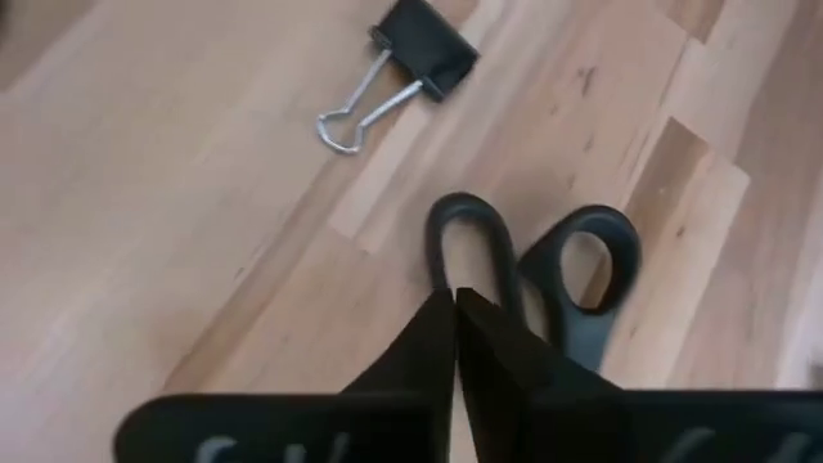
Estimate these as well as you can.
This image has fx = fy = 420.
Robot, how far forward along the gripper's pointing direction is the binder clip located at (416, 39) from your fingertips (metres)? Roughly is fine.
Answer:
0.05 metres
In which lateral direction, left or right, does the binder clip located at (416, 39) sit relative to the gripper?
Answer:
left
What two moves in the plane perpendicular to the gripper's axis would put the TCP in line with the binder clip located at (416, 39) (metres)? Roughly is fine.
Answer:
0.01 metres to the left / 0.07 metres up
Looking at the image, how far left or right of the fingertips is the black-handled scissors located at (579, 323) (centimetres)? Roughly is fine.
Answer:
4 centimetres to the right
